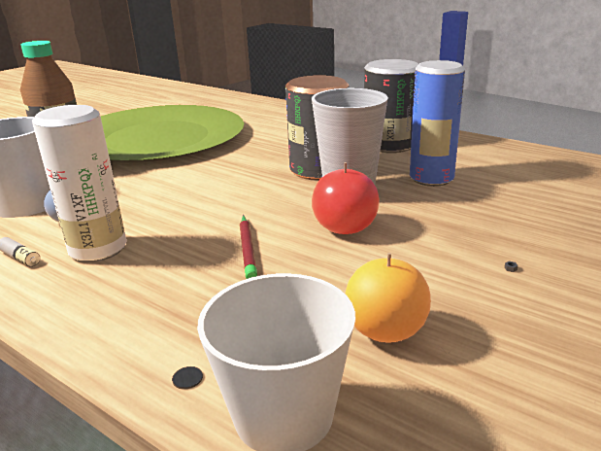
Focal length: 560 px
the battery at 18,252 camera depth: 0.514 meters
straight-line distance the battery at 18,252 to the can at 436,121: 0.435 meters
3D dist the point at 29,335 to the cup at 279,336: 0.202 meters
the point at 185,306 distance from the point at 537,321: 0.274 meters
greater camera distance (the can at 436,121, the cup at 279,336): The can
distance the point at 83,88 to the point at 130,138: 0.378 meters
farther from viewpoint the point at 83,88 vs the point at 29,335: The point at 83,88
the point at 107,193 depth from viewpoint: 0.499 meters
